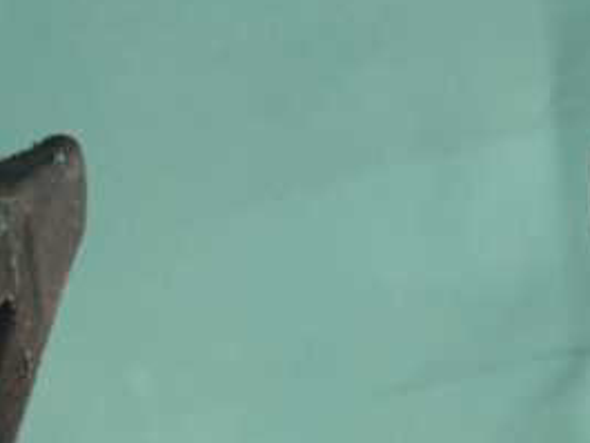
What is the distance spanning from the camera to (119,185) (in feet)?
1.356

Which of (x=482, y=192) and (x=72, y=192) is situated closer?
(x=72, y=192)

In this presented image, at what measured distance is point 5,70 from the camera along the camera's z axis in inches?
15.42

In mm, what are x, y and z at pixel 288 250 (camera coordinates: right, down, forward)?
(-2, 9, 432)

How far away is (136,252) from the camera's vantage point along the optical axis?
42.4cm

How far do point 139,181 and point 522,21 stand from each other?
121 mm

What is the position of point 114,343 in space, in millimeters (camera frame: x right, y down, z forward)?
(-55, 37, 437)

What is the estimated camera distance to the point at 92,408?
447 millimetres

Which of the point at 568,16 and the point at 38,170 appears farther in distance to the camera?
the point at 568,16

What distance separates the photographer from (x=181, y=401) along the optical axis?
1.480 feet

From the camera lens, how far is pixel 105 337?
436mm

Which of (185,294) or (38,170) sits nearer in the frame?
(38,170)

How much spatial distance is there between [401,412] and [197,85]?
135 mm

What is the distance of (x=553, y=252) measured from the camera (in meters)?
0.448

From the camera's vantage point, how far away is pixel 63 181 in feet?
0.478

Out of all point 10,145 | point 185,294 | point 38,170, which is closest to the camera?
point 38,170

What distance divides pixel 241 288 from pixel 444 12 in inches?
4.12

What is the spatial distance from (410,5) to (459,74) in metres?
0.027

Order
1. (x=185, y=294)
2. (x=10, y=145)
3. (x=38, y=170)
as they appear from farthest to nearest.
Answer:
1. (x=185, y=294)
2. (x=10, y=145)
3. (x=38, y=170)

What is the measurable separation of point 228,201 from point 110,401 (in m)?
0.077

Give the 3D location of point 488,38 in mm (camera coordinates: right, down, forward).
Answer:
(57, -53, 411)

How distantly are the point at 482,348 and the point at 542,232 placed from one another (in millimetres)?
44

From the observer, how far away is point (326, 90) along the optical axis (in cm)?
41.0
